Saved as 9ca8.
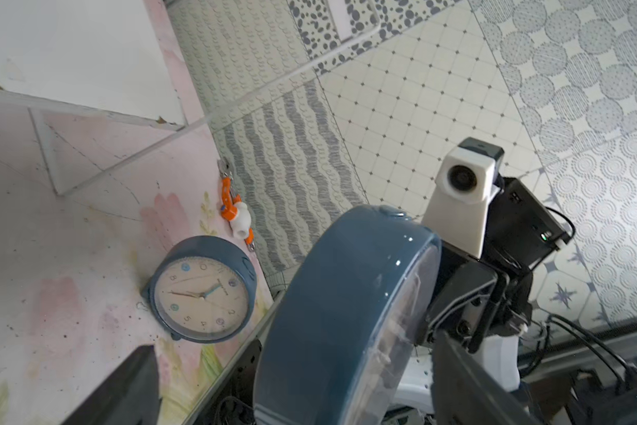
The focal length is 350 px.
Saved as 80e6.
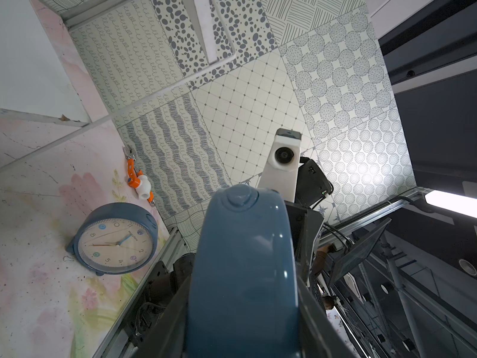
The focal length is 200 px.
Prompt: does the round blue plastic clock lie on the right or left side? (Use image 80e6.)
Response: left

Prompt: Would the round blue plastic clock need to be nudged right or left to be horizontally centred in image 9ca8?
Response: right

